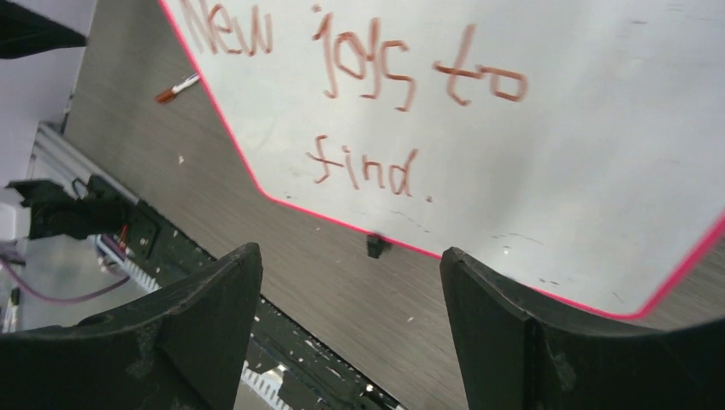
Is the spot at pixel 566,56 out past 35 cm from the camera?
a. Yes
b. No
b. No
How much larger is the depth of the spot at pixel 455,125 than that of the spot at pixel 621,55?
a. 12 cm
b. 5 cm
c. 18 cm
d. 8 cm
d. 8 cm
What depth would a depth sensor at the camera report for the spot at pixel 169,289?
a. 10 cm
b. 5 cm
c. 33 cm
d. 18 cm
a. 10 cm
